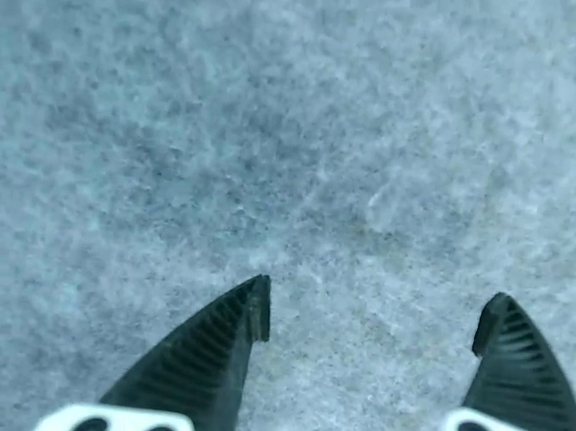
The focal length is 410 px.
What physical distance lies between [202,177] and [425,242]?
7.0 centimetres

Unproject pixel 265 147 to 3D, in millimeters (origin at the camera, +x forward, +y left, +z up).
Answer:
(117, 6, 20)

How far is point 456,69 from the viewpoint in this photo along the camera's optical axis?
11.3cm

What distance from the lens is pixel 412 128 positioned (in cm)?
11.6

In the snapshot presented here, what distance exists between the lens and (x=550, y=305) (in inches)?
5.08

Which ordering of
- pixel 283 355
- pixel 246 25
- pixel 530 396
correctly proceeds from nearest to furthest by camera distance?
pixel 530 396 < pixel 246 25 < pixel 283 355

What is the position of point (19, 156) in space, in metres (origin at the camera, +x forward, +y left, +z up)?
(0.118, 0.076, 0.017)

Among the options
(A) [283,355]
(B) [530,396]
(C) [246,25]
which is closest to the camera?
(B) [530,396]

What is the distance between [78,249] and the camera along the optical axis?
4.83 inches

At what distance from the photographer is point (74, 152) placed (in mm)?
118

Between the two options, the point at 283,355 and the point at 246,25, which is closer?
the point at 246,25

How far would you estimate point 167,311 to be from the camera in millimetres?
127

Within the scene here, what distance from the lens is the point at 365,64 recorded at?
0.370 feet

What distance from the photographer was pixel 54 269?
12.4cm

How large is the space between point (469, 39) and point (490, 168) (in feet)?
0.119

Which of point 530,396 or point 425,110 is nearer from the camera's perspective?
point 530,396

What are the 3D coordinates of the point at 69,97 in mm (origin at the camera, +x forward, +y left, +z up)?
(115, 60, 33)

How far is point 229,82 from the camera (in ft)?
0.374

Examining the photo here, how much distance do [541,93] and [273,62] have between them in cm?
7.6

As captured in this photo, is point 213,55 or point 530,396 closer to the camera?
point 530,396

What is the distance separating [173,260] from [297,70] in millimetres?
66

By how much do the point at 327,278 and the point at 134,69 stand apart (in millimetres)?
81
